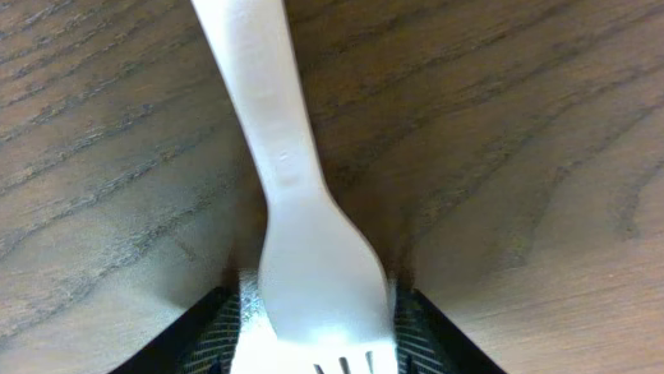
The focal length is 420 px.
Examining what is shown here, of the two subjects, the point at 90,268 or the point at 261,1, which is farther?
the point at 90,268

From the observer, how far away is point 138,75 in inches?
3.17

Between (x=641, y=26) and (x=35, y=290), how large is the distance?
141 millimetres

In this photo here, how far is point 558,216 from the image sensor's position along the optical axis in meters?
0.091

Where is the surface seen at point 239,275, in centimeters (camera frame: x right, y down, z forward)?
(-2.1, 2.0, 9.4)

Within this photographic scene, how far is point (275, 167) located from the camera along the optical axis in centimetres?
8.3

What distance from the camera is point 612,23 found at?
0.079 meters

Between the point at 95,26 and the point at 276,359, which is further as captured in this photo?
the point at 276,359

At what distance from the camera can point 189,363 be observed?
71 mm

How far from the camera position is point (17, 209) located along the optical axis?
0.292 feet

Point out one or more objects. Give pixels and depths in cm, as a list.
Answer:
- white fork (280, 160): 8.2 cm

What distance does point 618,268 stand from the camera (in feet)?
0.310

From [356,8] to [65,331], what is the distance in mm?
100

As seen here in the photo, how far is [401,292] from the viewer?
96 millimetres

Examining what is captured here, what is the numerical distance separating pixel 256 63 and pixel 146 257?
0.166 feet

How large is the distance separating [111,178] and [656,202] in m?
0.116

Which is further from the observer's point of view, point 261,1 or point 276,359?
point 276,359

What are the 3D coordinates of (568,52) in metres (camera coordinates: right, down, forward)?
(0.046, -0.026, 0.080)
